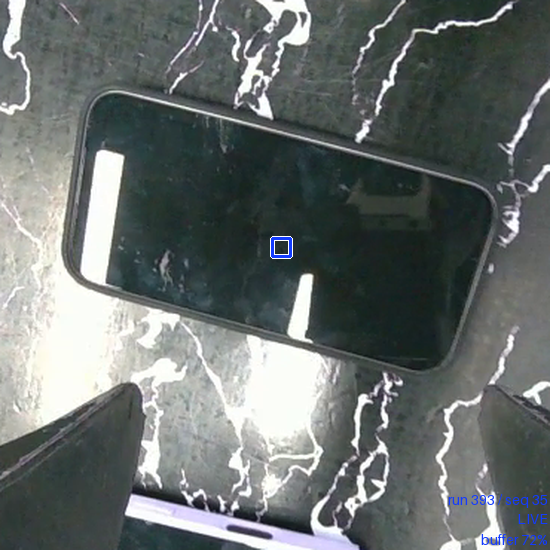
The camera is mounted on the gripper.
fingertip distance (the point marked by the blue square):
2.9 inches
